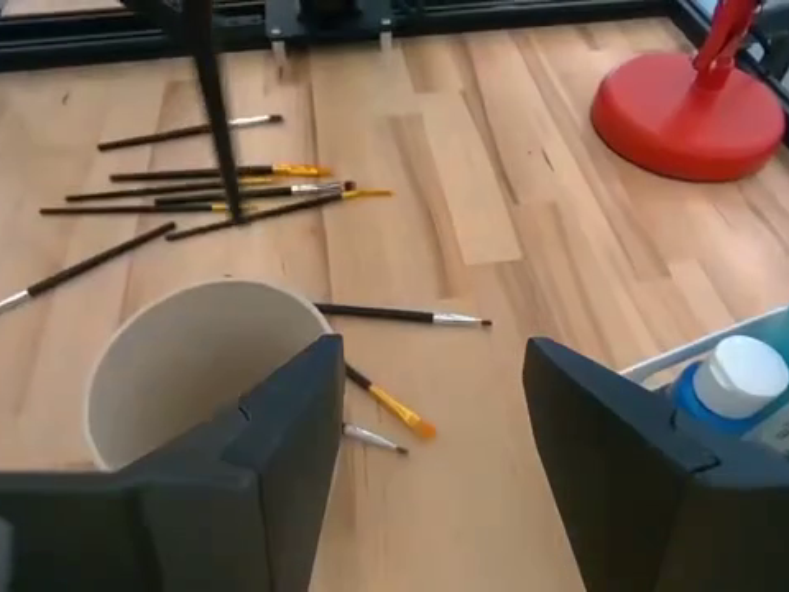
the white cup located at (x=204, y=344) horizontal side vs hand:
left
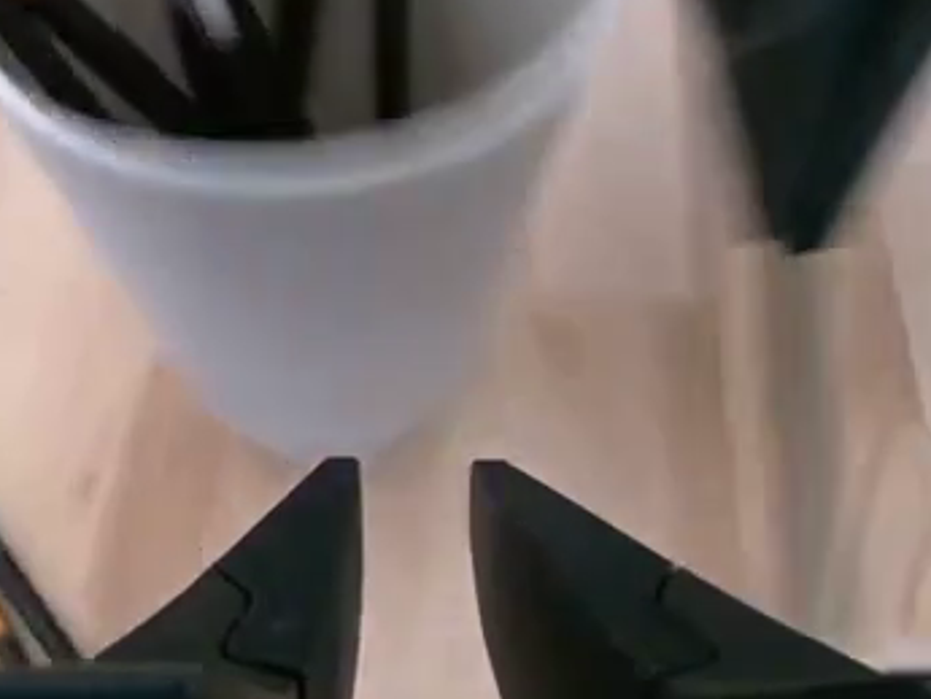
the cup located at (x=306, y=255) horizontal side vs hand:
left
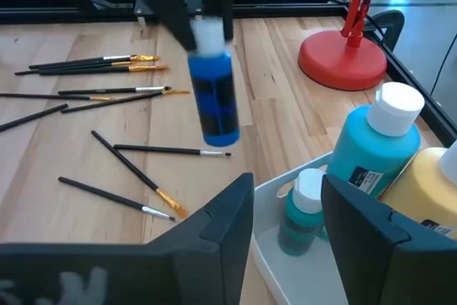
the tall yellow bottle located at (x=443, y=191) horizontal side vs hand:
right
